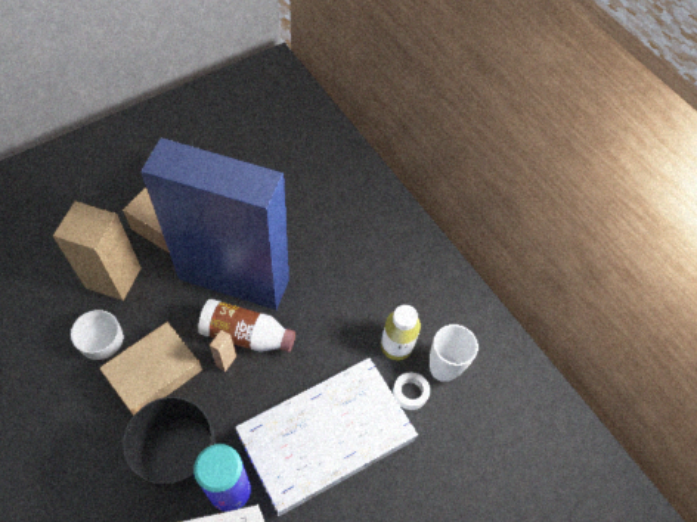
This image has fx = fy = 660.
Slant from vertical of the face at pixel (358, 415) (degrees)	90
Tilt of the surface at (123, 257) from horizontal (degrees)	90
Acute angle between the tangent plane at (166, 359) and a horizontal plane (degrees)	0
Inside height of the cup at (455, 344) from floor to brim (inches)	3
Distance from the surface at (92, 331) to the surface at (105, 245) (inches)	6
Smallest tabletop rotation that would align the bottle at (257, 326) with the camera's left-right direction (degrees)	16
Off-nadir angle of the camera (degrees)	31
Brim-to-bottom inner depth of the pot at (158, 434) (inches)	3
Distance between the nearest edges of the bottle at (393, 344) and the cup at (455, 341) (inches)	1
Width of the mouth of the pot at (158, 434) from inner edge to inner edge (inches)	4
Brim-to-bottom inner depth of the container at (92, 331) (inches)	1
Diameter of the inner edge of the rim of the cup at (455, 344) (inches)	2
